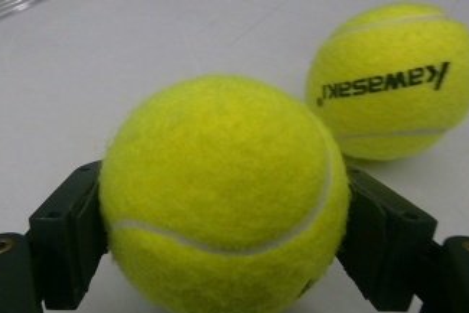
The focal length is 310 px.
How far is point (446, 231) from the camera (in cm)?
13.1
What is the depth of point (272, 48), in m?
0.23
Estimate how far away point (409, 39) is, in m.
0.11
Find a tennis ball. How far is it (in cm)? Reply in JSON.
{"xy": [222, 182], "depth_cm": 4.9}
